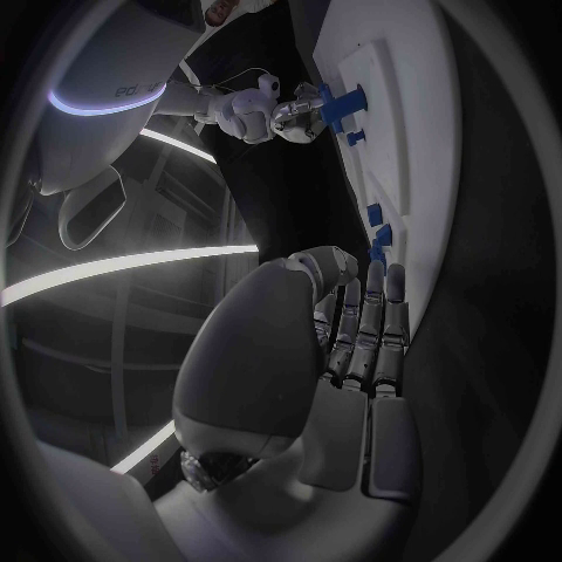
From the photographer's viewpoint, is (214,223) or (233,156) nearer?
(233,156)

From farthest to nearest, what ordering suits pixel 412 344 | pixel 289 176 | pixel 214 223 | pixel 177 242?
pixel 214 223 > pixel 177 242 > pixel 289 176 > pixel 412 344

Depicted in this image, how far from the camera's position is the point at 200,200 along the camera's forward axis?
2219 mm

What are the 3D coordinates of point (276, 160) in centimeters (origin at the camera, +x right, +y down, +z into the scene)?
(-4.5, -76.1, 110.8)

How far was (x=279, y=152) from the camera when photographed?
1.058 m

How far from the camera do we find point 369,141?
127 mm

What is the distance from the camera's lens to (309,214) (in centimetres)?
127.5

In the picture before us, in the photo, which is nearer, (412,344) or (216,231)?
(412,344)

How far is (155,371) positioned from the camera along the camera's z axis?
1351 mm

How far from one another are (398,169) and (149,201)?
233.5 centimetres

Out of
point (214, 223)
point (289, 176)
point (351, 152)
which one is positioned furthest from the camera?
point (214, 223)

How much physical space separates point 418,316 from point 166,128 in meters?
3.114

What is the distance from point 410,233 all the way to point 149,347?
2.139 meters

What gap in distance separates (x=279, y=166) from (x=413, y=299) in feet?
4.137

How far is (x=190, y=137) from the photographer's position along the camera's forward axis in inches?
81.21

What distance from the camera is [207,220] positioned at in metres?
2.348

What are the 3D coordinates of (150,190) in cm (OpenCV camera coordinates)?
(-159.6, -88.8, 139.5)

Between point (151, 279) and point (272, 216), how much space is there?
1573 millimetres

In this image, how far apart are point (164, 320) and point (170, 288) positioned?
1.464 feet

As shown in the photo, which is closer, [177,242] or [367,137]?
[367,137]

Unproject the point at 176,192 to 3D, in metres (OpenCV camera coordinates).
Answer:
(-1.558, -1.049, 1.873)

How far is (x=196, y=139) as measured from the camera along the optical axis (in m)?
2.159

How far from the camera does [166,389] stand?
1418mm
